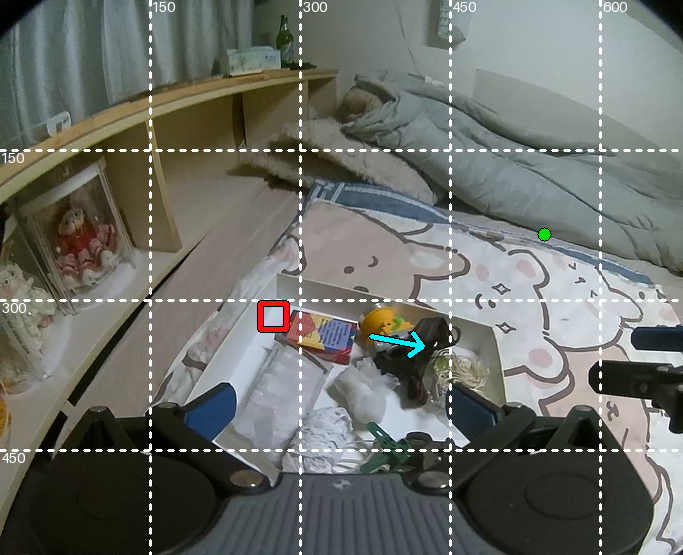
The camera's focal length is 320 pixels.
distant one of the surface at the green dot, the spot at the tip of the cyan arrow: the surface at the green dot
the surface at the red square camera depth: 44 centimeters
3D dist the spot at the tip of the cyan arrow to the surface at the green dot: 66 centimeters
